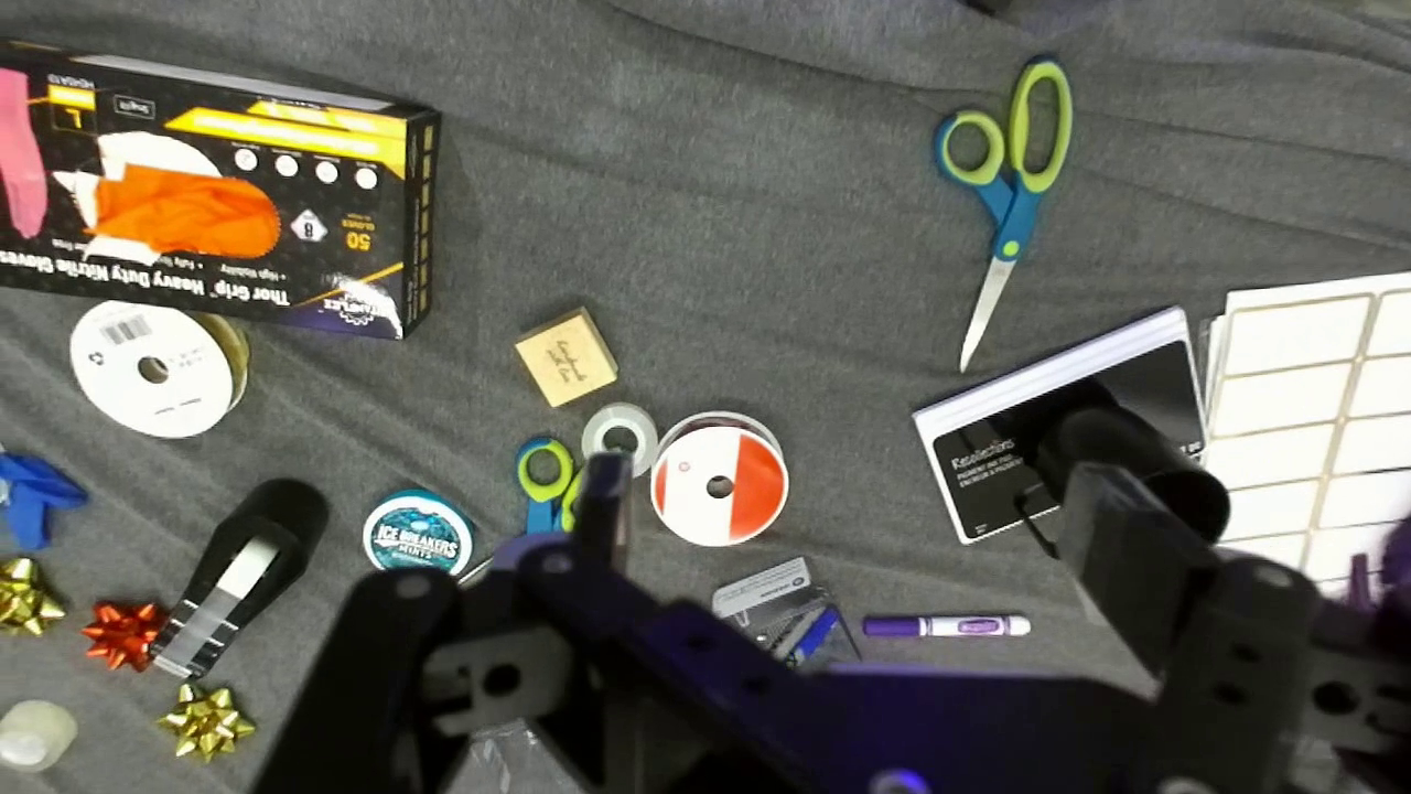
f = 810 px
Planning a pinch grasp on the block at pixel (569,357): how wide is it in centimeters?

5.5

